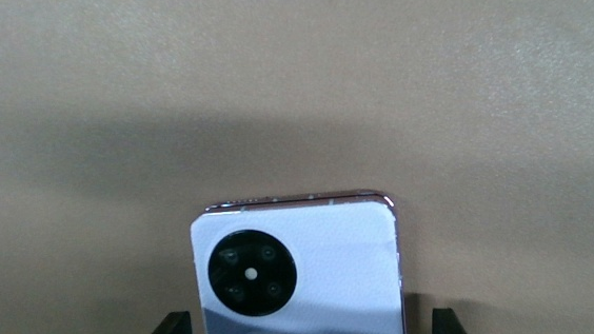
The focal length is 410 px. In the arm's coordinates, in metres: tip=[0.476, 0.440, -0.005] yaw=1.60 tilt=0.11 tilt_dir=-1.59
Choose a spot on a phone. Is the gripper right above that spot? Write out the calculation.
Phone: pixel (300, 303)
Where the gripper would land: (312, 317)
Error right in the image ≈ 0.000 m
Error up in the image ≈ 0.016 m
Image right, in the arm's axes = (cos(yaw), sin(yaw)) = (cos(1.60), sin(1.60)) = (-0.029, 1.000)
Image up, in the arm's axes = (-sin(yaw), cos(yaw)) = (-1.000, -0.029)
Move = error right × image right + error up × image up = 0.000 × (-0.029, 1.000) + 0.016 × (-1.000, -0.029) = (-0.016, 0.000) m
Goal = tip + move = (0.476, 0.440) + (-0.016, 0.000) = (0.460, 0.440) m
Length of the move = √((-0.016)² + 0.000²) = 0.016 m
Lined up (within 0.02 m)? 0.016 < 0.02, so yes
